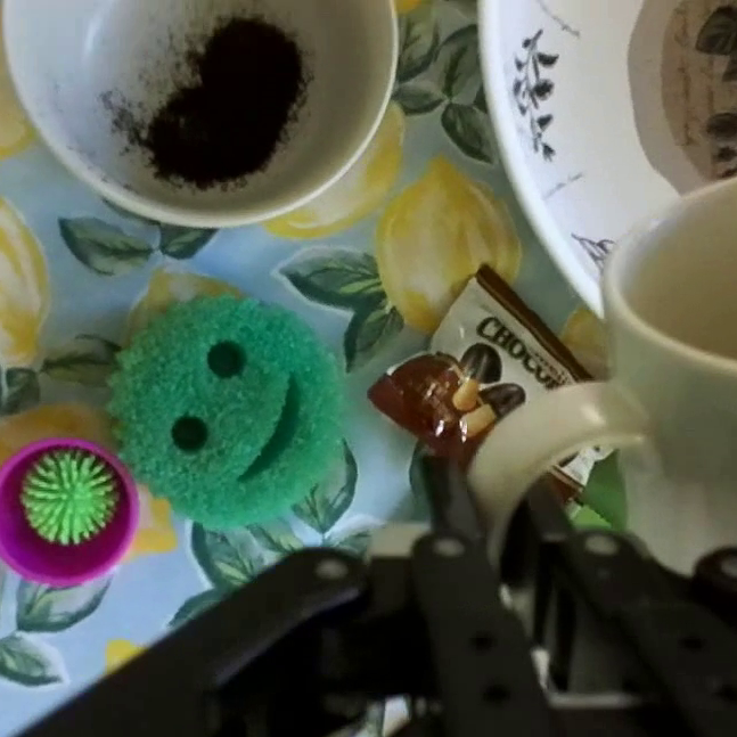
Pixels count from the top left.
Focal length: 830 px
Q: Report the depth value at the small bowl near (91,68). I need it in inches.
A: roughly 13.8 in
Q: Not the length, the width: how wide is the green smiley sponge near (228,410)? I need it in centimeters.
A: roughly 9.5 cm
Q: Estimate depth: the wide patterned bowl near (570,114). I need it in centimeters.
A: roughly 34.6 cm
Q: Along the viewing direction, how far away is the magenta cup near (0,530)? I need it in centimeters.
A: roughly 33.4 cm
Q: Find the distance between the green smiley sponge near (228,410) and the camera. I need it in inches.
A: roughly 13.5 in
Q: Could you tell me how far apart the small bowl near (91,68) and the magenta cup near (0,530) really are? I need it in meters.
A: roughly 0.195 m
